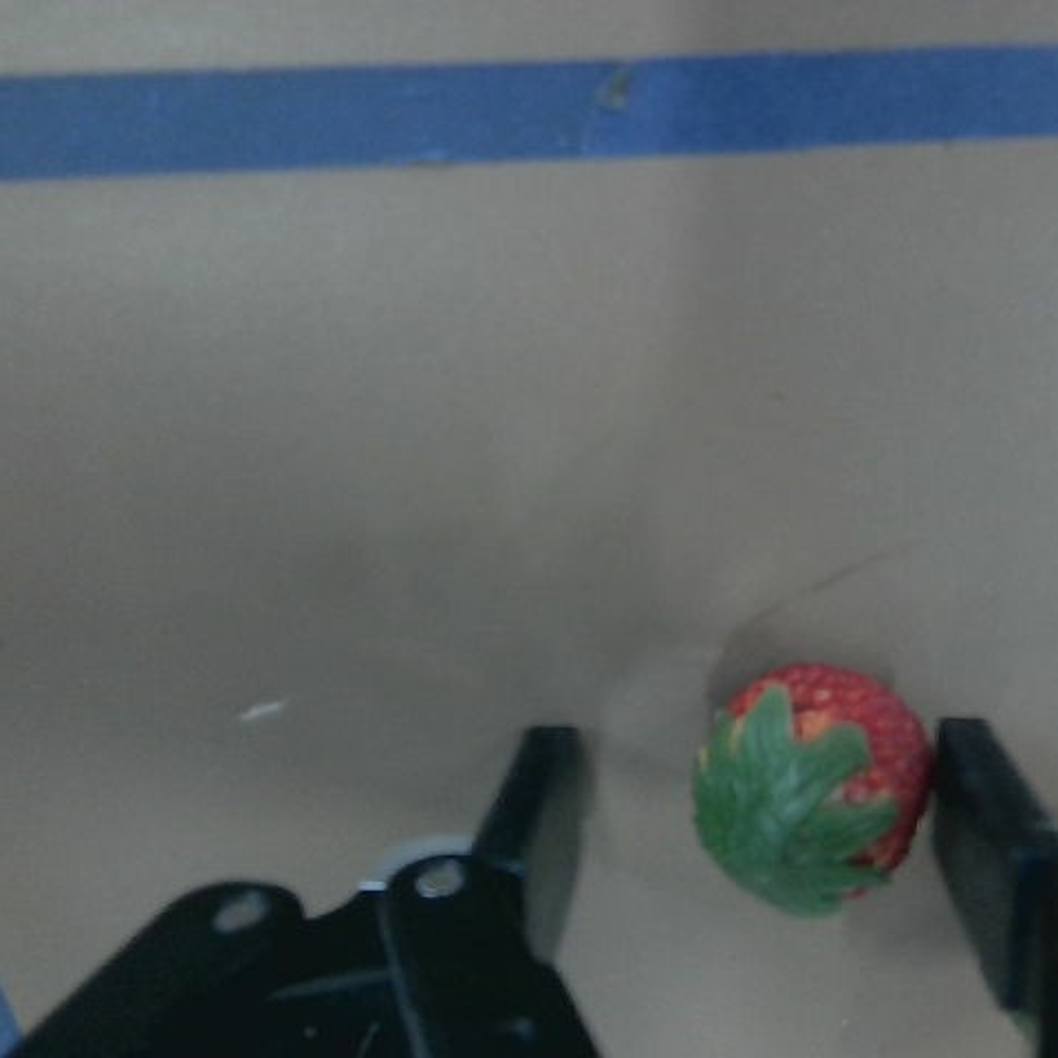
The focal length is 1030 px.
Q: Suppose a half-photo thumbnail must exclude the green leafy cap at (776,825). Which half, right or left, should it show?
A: left
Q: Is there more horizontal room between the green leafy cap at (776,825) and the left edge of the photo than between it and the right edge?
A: yes
